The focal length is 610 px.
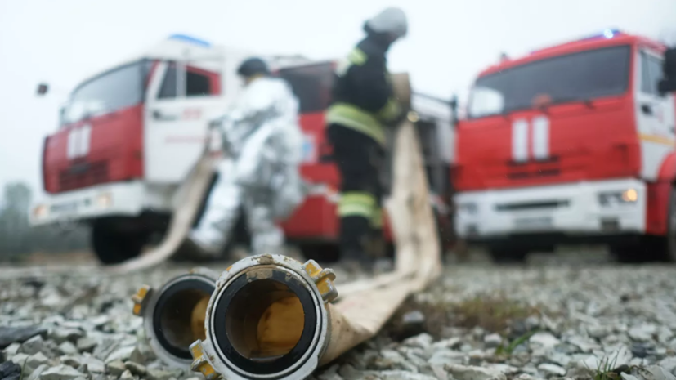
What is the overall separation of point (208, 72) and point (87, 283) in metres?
3.18

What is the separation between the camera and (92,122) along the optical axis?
6.11m

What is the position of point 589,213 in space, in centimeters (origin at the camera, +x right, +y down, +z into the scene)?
(224, 21, 538)

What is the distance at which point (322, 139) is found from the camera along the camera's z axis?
5.83 metres

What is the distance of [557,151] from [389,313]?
396cm

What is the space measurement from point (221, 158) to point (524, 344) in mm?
4405

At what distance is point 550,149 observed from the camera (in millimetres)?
5613

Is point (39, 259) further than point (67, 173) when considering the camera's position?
Yes

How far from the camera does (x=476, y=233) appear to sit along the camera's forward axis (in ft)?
20.0

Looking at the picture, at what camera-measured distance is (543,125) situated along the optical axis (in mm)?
5660

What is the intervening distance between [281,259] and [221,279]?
5.0 inches

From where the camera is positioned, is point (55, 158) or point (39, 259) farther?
point (39, 259)

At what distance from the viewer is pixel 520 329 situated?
2242mm

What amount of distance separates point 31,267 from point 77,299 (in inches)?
140

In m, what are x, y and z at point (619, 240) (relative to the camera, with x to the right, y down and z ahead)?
(2.54, 0.46, 5.47)

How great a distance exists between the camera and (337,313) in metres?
1.38

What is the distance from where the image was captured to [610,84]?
5.43 m

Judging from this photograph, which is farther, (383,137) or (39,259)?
(39,259)

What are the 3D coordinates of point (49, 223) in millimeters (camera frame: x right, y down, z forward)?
(-2988, 347, 6277)

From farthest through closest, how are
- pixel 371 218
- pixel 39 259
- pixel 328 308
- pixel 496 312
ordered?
pixel 39 259
pixel 371 218
pixel 496 312
pixel 328 308

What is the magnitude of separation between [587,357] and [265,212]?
390 cm

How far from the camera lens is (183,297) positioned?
5.30ft

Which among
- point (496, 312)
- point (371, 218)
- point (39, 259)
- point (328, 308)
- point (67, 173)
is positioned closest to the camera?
point (328, 308)
